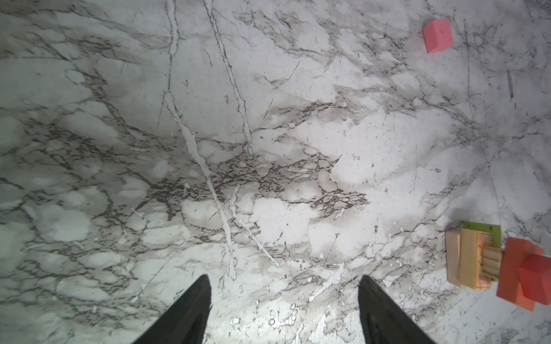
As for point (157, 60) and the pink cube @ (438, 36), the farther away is the pink cube @ (438, 36).
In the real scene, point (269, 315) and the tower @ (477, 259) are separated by 233 millimeters, point to point.
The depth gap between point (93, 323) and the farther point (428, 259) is 94 millimeters.
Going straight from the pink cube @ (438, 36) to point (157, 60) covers 313 millimeters.
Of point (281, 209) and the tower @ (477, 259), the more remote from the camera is the tower @ (477, 259).
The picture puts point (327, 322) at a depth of 189 millimeters.
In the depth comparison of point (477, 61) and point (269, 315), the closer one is point (269, 315).
